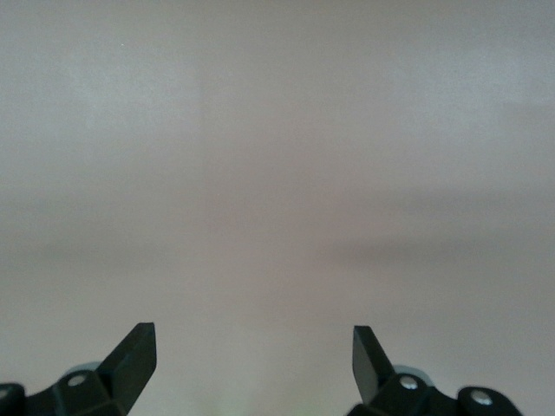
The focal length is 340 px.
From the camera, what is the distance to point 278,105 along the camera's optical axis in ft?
1.684

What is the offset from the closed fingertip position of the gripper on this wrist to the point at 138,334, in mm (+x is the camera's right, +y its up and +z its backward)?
(-47, 9, 28)

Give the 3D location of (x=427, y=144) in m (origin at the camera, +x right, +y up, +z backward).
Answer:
(0.233, 0.102, -0.526)

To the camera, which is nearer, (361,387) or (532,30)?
(361,387)

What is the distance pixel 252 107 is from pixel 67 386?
464 millimetres

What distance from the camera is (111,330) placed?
610 mm

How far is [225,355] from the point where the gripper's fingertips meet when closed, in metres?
0.513

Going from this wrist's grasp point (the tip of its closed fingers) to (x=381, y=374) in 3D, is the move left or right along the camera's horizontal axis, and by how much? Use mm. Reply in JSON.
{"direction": "right", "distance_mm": 45}

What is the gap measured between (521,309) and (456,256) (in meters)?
0.164

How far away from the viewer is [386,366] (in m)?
0.115

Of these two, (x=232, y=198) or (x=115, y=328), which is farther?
(x=115, y=328)

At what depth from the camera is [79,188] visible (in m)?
0.547

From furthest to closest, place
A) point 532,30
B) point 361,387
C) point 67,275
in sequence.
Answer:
1. point 67,275
2. point 532,30
3. point 361,387

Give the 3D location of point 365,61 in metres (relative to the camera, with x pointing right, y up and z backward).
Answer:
(0.128, 0.221, -0.496)

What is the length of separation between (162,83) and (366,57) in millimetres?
309

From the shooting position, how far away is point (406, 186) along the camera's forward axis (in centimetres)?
54.2

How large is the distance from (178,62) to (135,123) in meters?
0.114

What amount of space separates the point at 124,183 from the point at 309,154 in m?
0.303

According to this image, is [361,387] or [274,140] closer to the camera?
[361,387]

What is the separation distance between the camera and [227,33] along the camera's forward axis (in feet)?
1.604

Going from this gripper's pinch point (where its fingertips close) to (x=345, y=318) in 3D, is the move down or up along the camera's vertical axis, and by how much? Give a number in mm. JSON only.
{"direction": "down", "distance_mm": 136}

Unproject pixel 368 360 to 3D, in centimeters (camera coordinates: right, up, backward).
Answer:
(3.2, -5.5, -12.0)

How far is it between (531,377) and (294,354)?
1.474ft

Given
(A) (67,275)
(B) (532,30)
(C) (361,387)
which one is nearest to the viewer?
(C) (361,387)

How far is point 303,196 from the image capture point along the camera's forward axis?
0.548 m

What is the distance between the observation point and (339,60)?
0.497 meters

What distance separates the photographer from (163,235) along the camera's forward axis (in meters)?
0.565
